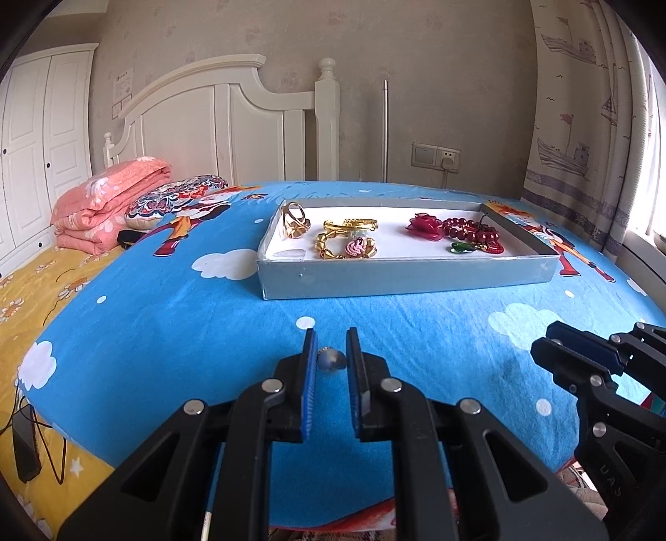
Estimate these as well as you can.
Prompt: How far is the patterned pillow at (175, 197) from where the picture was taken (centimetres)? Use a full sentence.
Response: The patterned pillow at (175, 197) has a depth from the camera of 61.5 centimetres.

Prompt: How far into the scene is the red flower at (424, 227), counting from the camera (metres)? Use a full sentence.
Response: The red flower at (424, 227) has a depth from the camera of 0.279 metres.

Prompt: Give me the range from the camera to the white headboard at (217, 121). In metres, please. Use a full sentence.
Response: Along the camera's viewing axis, the white headboard at (217, 121) is 0.860 metres out.

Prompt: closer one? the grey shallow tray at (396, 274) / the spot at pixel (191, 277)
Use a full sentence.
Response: Of the grey shallow tray at (396, 274) and the spot at pixel (191, 277), the lower depth value goes to the grey shallow tray at (396, 274).

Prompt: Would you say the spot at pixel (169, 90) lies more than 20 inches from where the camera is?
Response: Yep

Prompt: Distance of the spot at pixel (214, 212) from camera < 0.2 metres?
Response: Nope

